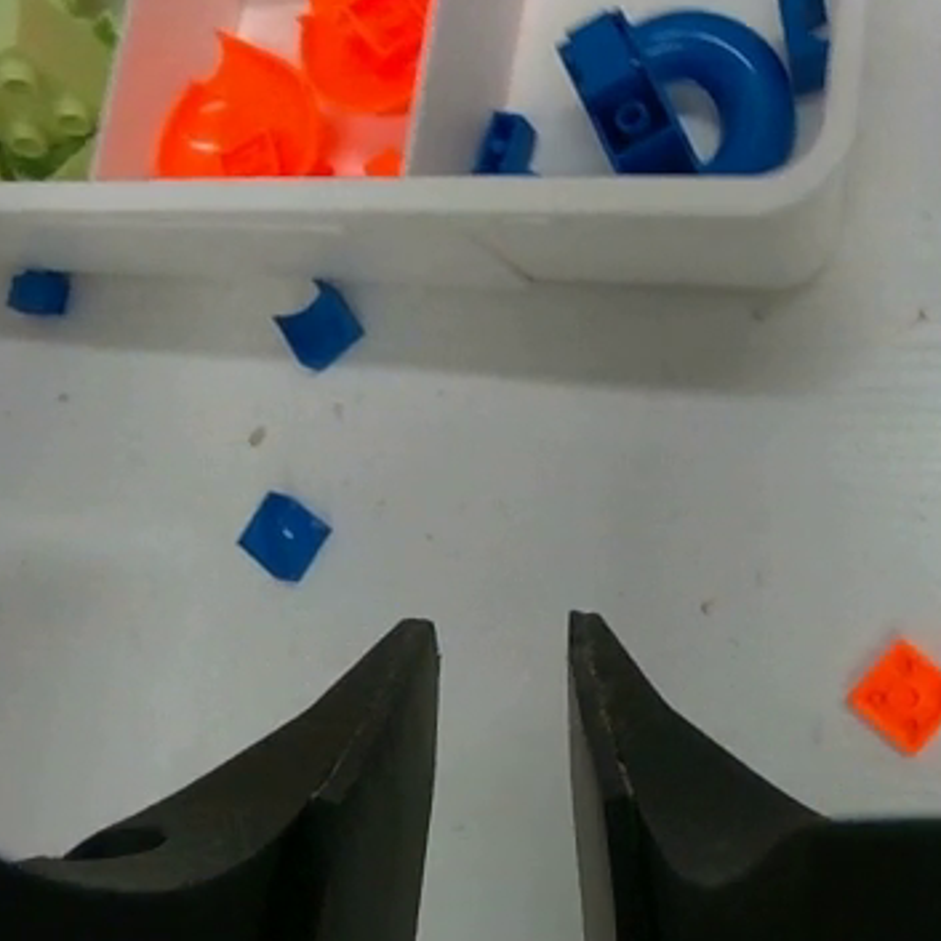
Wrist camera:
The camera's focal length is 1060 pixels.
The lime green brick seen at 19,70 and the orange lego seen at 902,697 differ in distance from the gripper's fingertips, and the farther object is the lime green brick.
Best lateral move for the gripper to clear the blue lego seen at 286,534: right.
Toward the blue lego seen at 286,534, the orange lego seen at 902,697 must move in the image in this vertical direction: up.
